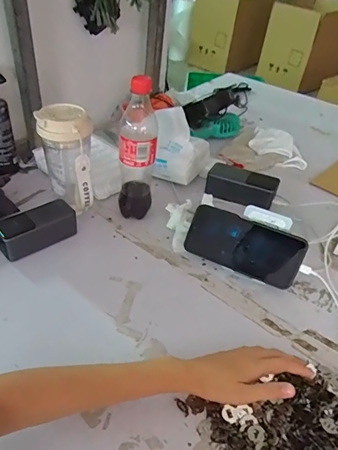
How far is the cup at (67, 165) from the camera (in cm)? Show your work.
Edge pixels: (57, 103), (86, 209)
Real span ≈ 19.2 cm
Span in the image = sqrt((86 - 57)^2 + (209 - 103)^2) = 110 px
Focal length ≈ 370 px
Distance = focal length * real span / span in the image = 370 * 19.2 / 110 = 64.6 cm
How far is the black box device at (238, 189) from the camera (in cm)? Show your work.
Edge pixels: (206, 176), (275, 195)
Real span ≈ 13.9 cm
Span in the image = sqrt((275 - 206)^2 + (195 - 176)^2) = 72 px
Distance = focal length * real span / span in the image = 370 * 13.9 / 72 = 71.4 cm
